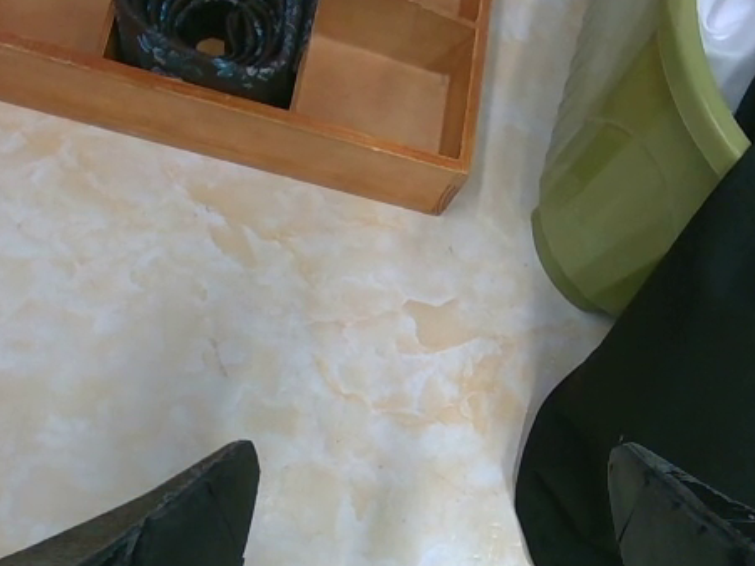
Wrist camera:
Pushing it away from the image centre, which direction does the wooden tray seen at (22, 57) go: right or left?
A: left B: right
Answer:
A: left
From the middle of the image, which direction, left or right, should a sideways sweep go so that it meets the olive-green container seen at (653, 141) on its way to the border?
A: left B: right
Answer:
B: right
